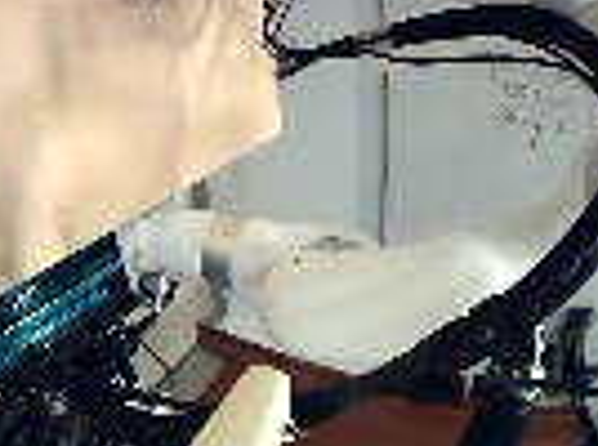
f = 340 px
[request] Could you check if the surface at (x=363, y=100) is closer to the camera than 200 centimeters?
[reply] yep
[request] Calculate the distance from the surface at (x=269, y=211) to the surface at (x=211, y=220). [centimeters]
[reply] Straight line: 104.1 centimeters.
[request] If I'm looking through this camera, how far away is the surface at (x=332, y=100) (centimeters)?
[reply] I'd estimate 108.5 centimeters.
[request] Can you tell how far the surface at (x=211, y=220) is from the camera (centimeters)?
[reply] Estimated at 41.3 centimeters.
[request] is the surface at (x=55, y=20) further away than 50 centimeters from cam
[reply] nope
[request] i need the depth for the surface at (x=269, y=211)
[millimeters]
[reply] Roughly 1453 millimeters from the viewpoint.
